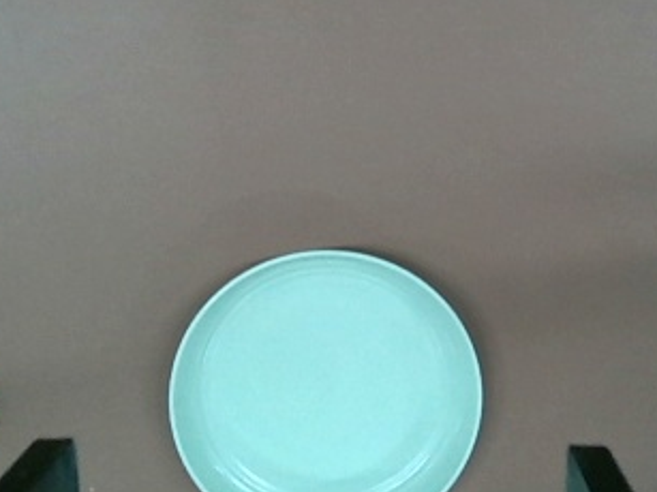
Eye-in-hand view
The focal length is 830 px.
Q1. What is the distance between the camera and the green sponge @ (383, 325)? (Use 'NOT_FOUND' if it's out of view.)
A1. NOT_FOUND

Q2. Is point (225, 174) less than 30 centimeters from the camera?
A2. No.

